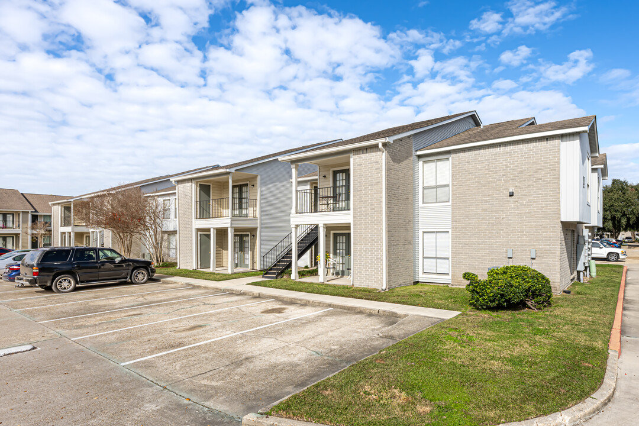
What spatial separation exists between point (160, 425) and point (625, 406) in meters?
6.20

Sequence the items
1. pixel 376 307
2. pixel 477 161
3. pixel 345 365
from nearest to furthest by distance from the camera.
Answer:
1. pixel 345 365
2. pixel 376 307
3. pixel 477 161

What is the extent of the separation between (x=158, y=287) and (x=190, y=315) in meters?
6.66

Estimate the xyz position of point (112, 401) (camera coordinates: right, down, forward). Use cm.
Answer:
(-296, 270, 539)

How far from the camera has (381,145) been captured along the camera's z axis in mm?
14359

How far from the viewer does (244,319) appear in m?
10.4

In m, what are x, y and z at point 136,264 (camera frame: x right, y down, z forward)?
(-8.63, 2.41, 17.75)

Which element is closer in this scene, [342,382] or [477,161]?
[342,382]

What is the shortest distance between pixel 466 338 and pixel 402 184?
27.8ft

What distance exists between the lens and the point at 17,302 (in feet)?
44.2

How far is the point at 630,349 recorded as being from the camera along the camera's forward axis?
24.7 feet

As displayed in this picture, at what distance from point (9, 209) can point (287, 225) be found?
36911mm

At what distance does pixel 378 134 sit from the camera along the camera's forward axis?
17469mm

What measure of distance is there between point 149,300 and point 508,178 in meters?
13.9

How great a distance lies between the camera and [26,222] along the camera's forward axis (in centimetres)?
4316

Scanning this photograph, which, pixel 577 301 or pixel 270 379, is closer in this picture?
pixel 270 379

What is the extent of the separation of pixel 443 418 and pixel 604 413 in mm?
2293

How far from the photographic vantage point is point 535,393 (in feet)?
17.1

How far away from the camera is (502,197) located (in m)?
14.2

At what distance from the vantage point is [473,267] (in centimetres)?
1479

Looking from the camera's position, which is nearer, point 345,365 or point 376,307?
point 345,365

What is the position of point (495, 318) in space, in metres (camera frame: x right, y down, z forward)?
(4.52, 2.71, 9.66)

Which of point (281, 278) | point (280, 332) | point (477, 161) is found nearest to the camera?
point (280, 332)
